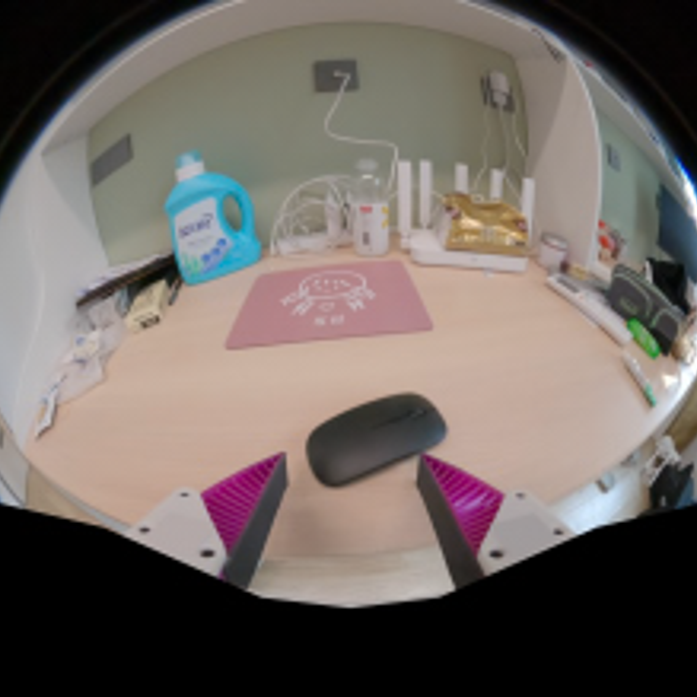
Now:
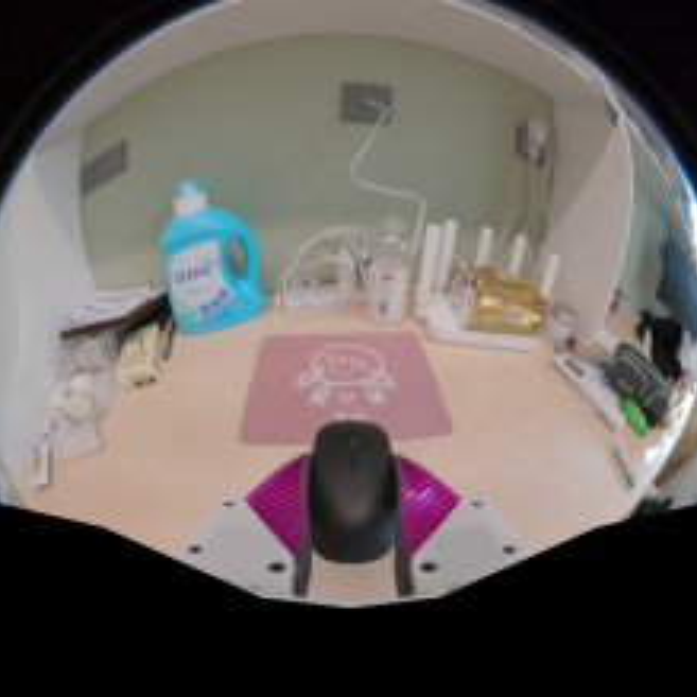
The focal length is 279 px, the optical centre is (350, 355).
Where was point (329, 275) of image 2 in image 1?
[320, 223]
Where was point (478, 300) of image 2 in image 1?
[456, 222]
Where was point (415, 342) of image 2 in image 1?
[399, 266]
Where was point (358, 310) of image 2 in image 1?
[346, 248]
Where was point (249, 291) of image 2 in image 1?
[246, 240]
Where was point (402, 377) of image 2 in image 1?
[383, 290]
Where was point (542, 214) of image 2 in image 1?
[520, 156]
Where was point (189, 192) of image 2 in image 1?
[188, 162]
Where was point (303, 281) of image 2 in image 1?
[296, 230]
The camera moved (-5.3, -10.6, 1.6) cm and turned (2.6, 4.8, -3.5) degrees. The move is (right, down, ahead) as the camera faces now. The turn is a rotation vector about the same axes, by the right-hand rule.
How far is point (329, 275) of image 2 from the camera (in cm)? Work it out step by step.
Match in image 1: (320, 223)
Lens distortion: too large to triangulate
Estimated depth ≈ 55.8 cm
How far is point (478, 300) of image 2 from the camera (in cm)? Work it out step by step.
Match in image 1: (456, 222)
Lens distortion: too large to triangulate
Estimated depth ≈ 41.3 cm
